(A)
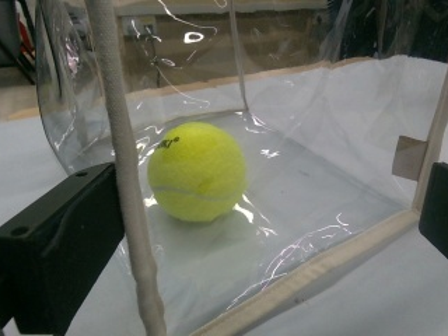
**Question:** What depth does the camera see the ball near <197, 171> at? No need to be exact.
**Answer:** 0.19 m

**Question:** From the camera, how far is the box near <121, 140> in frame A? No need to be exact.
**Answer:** 0.08 m

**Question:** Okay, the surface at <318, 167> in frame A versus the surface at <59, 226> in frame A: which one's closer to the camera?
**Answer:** the surface at <59, 226> in frame A

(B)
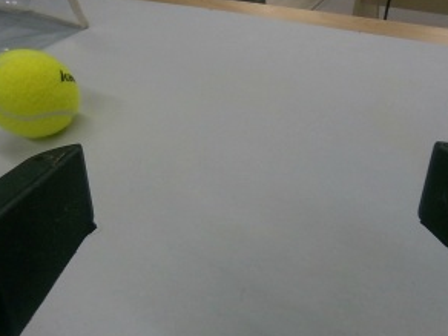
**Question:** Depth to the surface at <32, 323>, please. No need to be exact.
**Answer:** 0.17 m

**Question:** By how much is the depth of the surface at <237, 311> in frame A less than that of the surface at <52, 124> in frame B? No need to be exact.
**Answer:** 0.09 m

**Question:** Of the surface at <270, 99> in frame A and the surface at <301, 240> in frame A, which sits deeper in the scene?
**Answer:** the surface at <270, 99> in frame A

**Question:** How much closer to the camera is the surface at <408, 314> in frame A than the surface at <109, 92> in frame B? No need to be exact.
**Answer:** 0.16 m

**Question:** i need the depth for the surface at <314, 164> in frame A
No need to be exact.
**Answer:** 0.29 m

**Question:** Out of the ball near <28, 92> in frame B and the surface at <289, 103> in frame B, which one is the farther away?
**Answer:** the surface at <289, 103> in frame B

